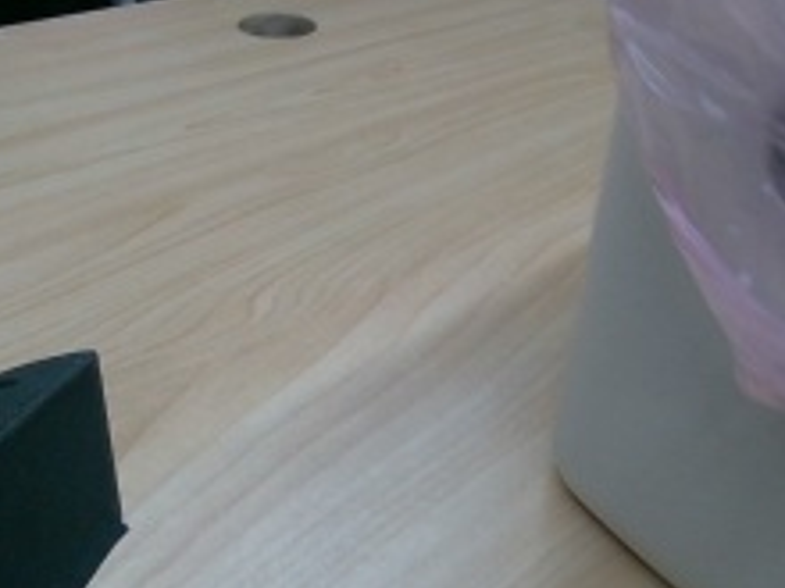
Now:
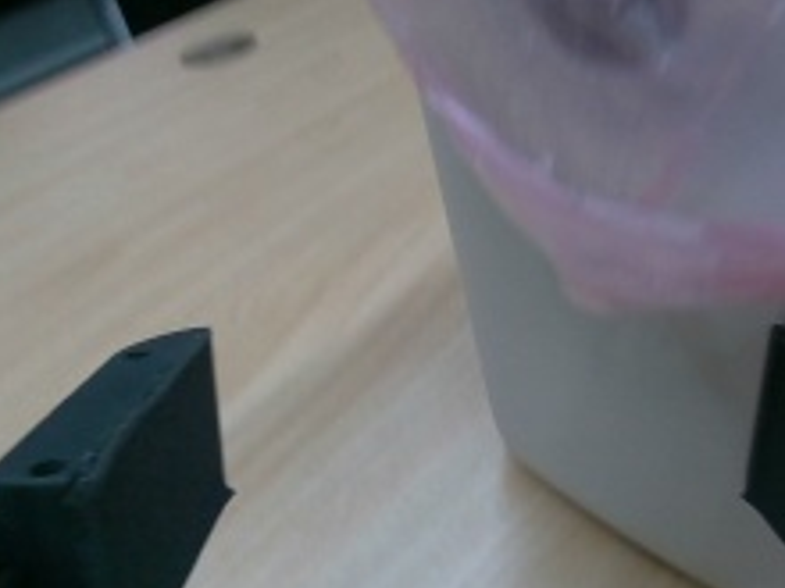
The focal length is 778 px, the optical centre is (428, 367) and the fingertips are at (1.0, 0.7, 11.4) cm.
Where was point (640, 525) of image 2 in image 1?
[681, 565]
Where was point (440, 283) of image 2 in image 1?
[498, 309]
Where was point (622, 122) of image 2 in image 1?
out of view
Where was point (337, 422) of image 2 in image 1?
[396, 420]
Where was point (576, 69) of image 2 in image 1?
out of view
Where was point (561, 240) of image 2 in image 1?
[753, 343]
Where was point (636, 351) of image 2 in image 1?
[748, 427]
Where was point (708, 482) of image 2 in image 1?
out of view
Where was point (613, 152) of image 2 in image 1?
out of view
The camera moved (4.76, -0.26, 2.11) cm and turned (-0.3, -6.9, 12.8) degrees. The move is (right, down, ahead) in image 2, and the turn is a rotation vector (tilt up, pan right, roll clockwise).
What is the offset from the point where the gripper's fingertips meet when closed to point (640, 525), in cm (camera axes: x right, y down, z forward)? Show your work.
Match in image 1: (681, 565)
Lens distortion: small
Without the rotation = (681, 565) rotated by (0.3, 6.9, -12.8) degrees = (828, 496)
Shift in x = 828 - 640 = 188 px
Pixels from centre = 828 - 428 = 400 px
Depth = (focal length * move right - pixels from centre * move ahead) / shift = (778 * 4.76 - 400 * 2.11) / 188 = (3703.28 - 844) / 188 = 2859.28 / 188 = 15.2 cm
Right of the camera = (x - centre x) * depth / focal length = (640 - 428) * 15.2 / 778 = 4.1 cm
Down from the camera = (y - centre y) * depth / focal length = (525 - 367) * 15.2 / 778 = 3.1 cm
Offset = (right, down, depth) - fingertips = (4.1, 3.1, 15.2) - (1.0, 0.7, 11.4) = (3.1, 2.4, 3.8) cm
Would closing now pinch that exact spot? no
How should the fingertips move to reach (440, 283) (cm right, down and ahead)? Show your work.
Match in image 1: (498, 309)
Lens distortion: small
Without the rotation = (498, 309) rotated by (0.3, 6.9, -12.8) degrees = (578, 279)
Shift in x = 578 - 440 = 138 px
Pixels from centre = 578 - 428 = 150 px
Depth = (focal length * move right - pixels from centre * move ahead) / shift = (778 * 4.76 - 150 * 2.11) / 138 = (3703.28 - 316.5) / 138 = 3386.78 / 138 = 24.5 cm
Right of the camera = (x - centre x) * depth / focal length = (440 - 428) * 24.5 / 778 = 0.4 cm
Down from the camera = (y - centre y) * depth / focal length = (283 - 367) * 24.5 / 778 = -2.6 cm
Offset = (right, down, depth) - fingertips = (0.4, -2.6, 24.5) - (1.0, 0.7, 11.4) = (-0.6, -3.3, 13.1) cm
Would closing now pinch that exact spot? no
